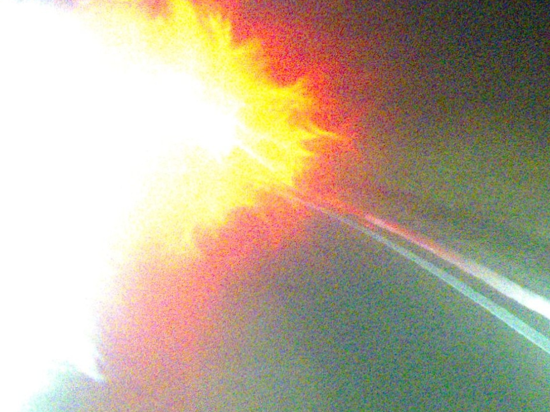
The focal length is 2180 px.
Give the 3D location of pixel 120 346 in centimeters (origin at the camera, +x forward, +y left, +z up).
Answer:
(1365, 96, -87)

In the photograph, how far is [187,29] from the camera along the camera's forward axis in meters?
39.2

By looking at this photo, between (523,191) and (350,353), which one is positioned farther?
(523,191)

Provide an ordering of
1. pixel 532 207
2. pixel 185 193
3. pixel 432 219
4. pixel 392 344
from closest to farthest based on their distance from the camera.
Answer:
1. pixel 392 344
2. pixel 432 219
3. pixel 532 207
4. pixel 185 193

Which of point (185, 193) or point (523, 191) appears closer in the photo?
point (523, 191)

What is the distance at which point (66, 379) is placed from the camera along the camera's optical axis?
39.4 ft

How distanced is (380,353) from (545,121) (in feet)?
61.1

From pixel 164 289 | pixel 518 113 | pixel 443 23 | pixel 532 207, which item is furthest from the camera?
pixel 443 23

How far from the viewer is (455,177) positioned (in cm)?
3202

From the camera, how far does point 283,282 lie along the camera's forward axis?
17.3 metres

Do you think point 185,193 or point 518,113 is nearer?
point 518,113

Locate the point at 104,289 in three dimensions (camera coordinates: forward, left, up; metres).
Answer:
(17.34, 1.35, -0.66)

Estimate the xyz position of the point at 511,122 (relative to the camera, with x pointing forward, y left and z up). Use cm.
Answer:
(3333, -362, 127)

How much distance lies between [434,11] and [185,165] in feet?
41.0

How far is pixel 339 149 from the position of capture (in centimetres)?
4400

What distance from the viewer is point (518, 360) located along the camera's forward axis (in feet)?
42.1

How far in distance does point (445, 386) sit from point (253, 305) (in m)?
4.52

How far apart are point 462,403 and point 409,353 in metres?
2.18

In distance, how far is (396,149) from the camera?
128 feet

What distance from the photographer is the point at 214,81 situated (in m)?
39.2

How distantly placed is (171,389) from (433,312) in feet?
15.0

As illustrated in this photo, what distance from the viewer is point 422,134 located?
3955 centimetres

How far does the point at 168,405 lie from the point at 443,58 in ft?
124
